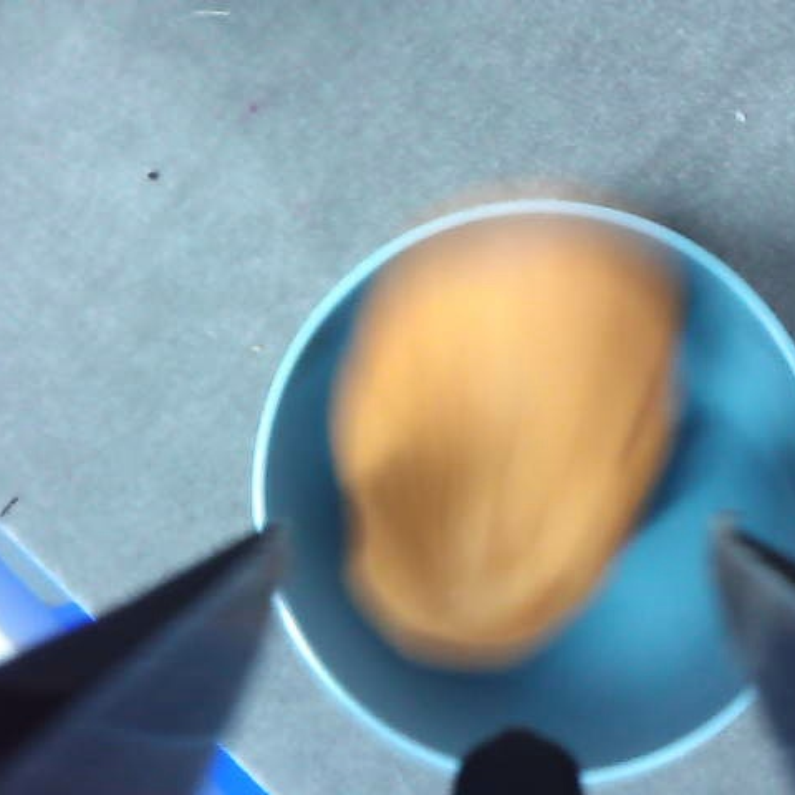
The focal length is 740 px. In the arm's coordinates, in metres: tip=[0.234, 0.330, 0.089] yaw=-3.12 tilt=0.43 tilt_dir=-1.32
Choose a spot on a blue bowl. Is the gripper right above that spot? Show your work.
Blue bowl: pixel (636, 683)
Spot straight below the gripper: (517, 523)
Offset right in the picture ≈ 0.026 m
Offset up in the picture ≈ -0.037 m
Picture right, in the arm's axes = (cos(yaw), sin(yaw)) = (cos(-3.12), sin(-3.12)) = (-1.000, -0.022)
Picture up, in the arm's axes = (-sin(yaw), cos(yaw)) = (0.022, -1.000)
Move = offset right × picture right + offset up × picture up = 0.026 × (-1.000, -0.022) + (-0.037) × (0.022, -1.000) = (-0.027, 0.036) m
New position = tip + move = (0.234, 0.330) + (-0.027, 0.036) = (0.207, 0.366) m
Length of the move = √((-0.027)² + 0.036²) = 0.045 m
Lined up (within 0.02 m)? 0.045 ≥ 0.02, so no
